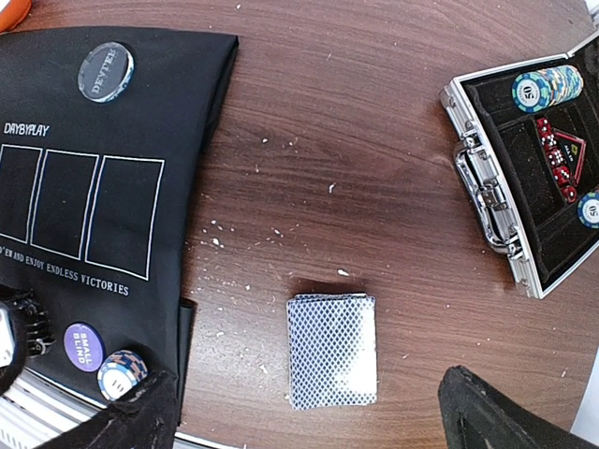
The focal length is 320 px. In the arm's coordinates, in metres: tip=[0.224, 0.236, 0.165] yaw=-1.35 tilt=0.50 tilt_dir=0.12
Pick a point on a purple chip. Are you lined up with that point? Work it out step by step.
Purple chip: at (84, 345)
Going straight down, the gripper lands at: (298, 316)
Offset right in the picture ≈ -0.196 m
Offset up in the picture ≈ -0.041 m
Picture right, in the arm's axes = (cos(yaw), sin(yaw)) = (cos(-1.35), sin(-1.35)) = (0.219, -0.976)
Picture up, in the arm's axes = (-sin(yaw), cos(yaw)) = (0.976, 0.219)
Move = offset right × picture right + offset up × picture up = -0.196 × (0.219, -0.976) + (-0.041) × (0.976, 0.219) = (-0.083, 0.182) m
Goal = tip + move = (0.224, 0.236) + (-0.083, 0.182) = (0.141, 0.418) m
Length of the move = √((-0.083)² + 0.182²) = 0.200 m
Lined up (within 0.02 m)? 0.200 ≥ 0.02, so no
